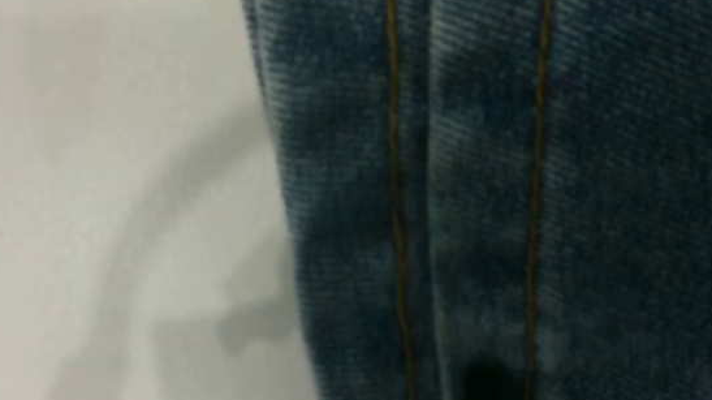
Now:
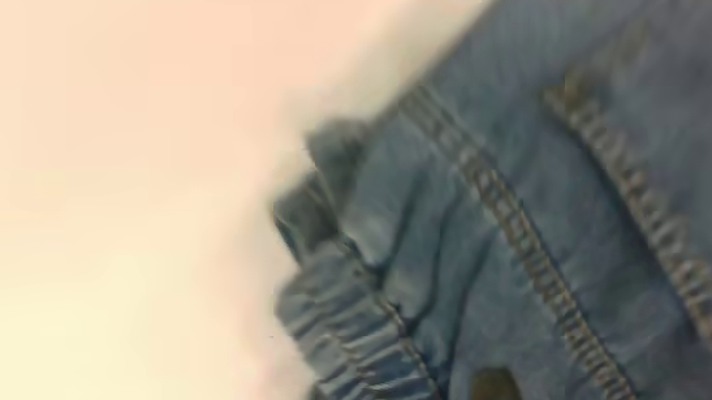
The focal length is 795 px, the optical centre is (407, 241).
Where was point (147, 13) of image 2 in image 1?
out of view
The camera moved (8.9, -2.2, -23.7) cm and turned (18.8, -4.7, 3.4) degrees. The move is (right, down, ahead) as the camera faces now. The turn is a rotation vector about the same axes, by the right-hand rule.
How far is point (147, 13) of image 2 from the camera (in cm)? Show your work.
Same point in image 1: out of view, so can't triangulate
Depth by eye ≈ 26.0 cm
